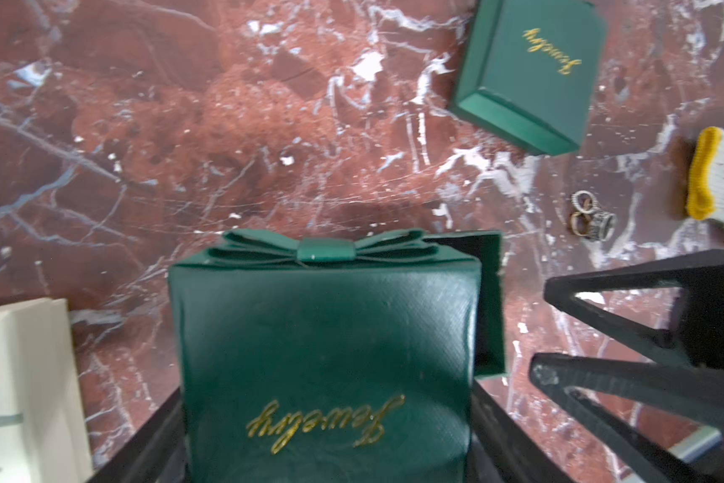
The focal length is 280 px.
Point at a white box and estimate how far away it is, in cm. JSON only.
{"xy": [2, 383], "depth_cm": 10.1}
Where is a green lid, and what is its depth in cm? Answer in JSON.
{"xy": [321, 328], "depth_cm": 7.6}
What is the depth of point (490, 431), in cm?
7.5
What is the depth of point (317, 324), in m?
0.08
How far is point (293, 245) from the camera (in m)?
0.08
